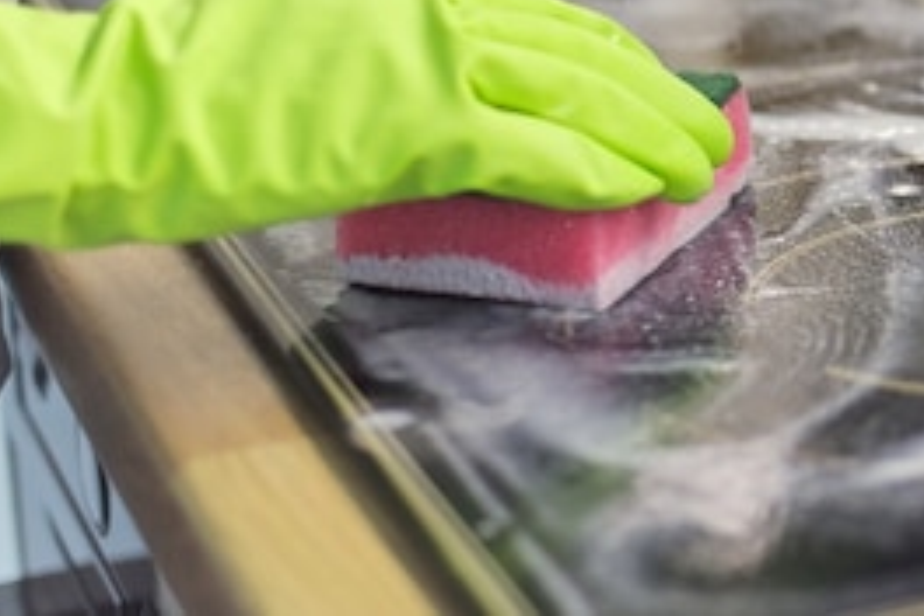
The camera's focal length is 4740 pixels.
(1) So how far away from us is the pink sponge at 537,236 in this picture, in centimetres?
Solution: 121.1 centimetres
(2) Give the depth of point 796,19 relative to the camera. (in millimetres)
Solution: 1476 millimetres
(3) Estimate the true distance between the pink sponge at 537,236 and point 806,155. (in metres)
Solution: 0.136 metres
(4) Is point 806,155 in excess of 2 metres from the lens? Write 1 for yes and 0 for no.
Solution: 0
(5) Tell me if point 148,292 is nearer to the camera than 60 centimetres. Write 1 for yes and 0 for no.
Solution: 0
